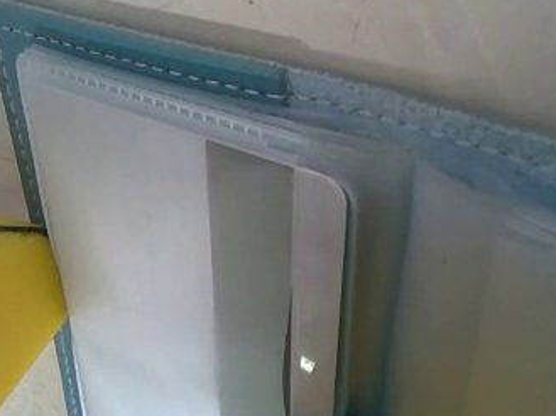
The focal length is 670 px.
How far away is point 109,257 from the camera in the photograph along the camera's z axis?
0.353 ft

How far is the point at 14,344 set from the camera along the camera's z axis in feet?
0.360

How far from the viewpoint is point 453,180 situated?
0.067m

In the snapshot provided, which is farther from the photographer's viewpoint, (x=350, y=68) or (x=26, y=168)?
(x=26, y=168)

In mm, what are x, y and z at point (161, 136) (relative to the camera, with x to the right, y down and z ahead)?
(-15, -9, 89)

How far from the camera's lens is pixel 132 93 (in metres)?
0.089

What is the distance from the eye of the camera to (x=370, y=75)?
74 millimetres

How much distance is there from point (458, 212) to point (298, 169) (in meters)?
0.019

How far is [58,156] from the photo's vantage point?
0.105m

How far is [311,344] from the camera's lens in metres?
0.085

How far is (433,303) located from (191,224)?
1.40 inches

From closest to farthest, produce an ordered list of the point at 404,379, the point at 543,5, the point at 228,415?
the point at 543,5
the point at 404,379
the point at 228,415

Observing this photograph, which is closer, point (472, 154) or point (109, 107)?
point (472, 154)

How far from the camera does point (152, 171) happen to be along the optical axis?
93mm

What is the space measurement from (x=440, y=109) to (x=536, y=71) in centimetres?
1.1

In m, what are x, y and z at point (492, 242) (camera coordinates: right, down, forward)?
(0.022, 0.004, 0.066)

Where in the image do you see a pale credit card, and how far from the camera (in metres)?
[316,295], 0.081 metres
